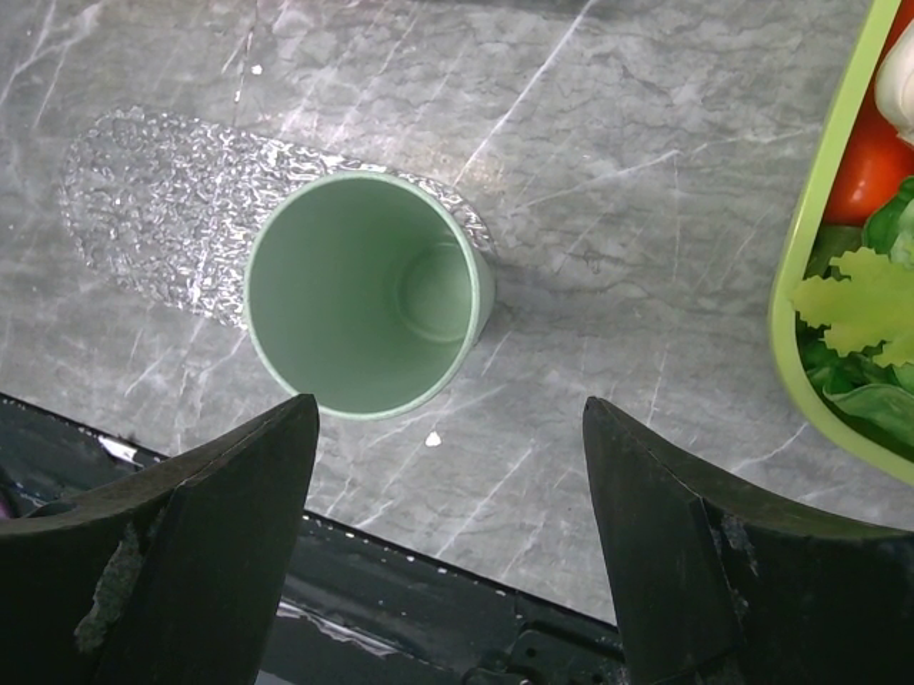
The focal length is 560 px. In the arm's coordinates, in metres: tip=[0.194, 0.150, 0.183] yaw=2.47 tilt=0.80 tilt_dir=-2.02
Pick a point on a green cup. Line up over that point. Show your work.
Green cup: at (369, 291)
Spot straight below the gripper: (528, 342)
Gap right in the picture ≈ -0.076 m
Gap up in the picture ≈ 0.029 m
Picture right, in the arm's axes = (cos(yaw), sin(yaw)) = (cos(2.47), sin(2.47)) = (-0.783, 0.622)
Picture up, in the arm's axes = (-sin(yaw), cos(yaw)) = (-0.622, -0.783)
Move = gap right × picture right + gap up × picture up = -0.076 × (-0.783, 0.622) + 0.029 × (-0.622, -0.783) = (0.041, -0.070) m
Goal = tip + move = (0.194, 0.150) + (0.041, -0.070) = (0.235, 0.080) m
Distance to move = √(0.041² + (-0.070)²) = 0.081 m
Lined up before moving (within 0.02 m)? 0.081 ≥ 0.02, so no
